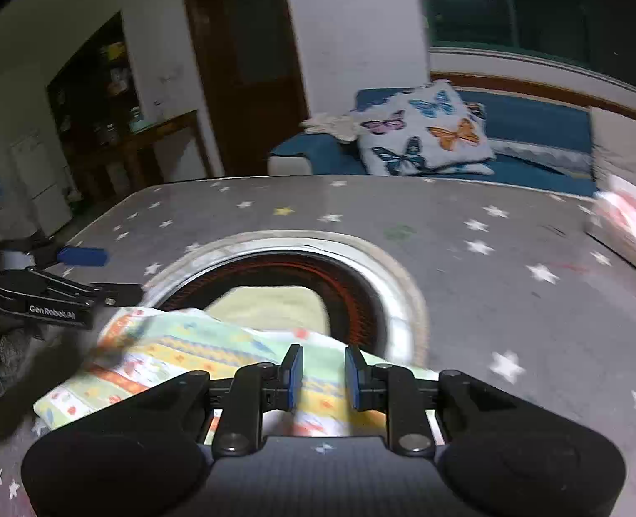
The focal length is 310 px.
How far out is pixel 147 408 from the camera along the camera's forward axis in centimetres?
6.1

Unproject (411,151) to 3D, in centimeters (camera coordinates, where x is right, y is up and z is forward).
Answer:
(39.9, 46.5, 124.5)

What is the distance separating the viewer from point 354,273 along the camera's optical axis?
0.282 metres

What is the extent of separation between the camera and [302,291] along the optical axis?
26.7 centimetres

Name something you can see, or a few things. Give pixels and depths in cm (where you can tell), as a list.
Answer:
- grey star-print table (510,288): 22.6 cm
- small patterned garment (190,346): 20.8 cm
- butterfly cushion (428,129): 123.5 cm
- blue sofa (531,121): 121.4 cm
- pink tissue pack (627,221)

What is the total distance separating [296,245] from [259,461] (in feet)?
0.957

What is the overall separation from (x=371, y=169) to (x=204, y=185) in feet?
2.909

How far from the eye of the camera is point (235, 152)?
2355 mm

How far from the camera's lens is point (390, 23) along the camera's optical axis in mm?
1359

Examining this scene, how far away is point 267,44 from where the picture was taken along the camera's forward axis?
1809 millimetres

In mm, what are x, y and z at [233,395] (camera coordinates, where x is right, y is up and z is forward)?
(-23, -36, 75)

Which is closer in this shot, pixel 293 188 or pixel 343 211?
pixel 343 211

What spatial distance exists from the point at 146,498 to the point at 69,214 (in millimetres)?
4852

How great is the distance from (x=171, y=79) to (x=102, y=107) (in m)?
1.554

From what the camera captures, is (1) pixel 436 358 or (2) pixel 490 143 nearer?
(1) pixel 436 358

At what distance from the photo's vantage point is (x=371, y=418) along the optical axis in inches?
5.89

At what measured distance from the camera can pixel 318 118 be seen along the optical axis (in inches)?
56.69

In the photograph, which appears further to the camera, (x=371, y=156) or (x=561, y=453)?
(x=371, y=156)
